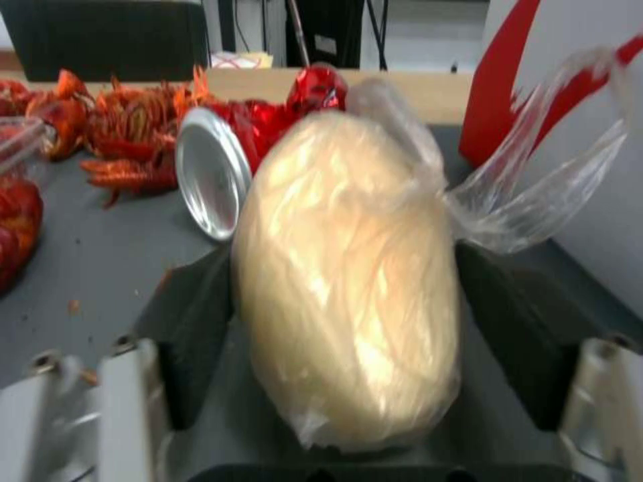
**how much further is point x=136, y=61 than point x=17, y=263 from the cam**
Approx. 11.5 in

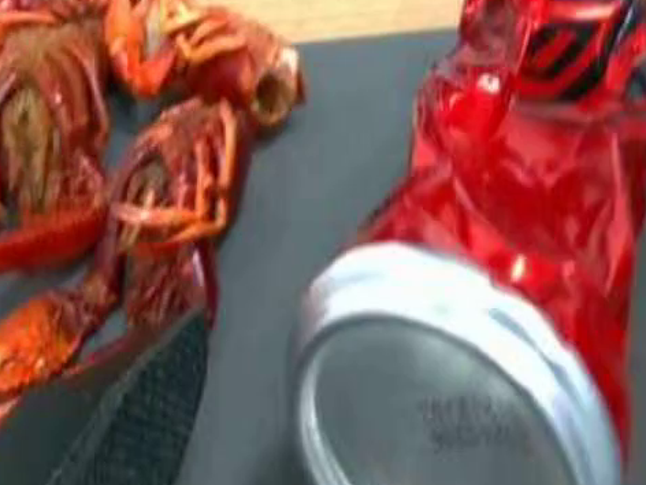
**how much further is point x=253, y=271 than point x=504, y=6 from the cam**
Approx. 1.1 in

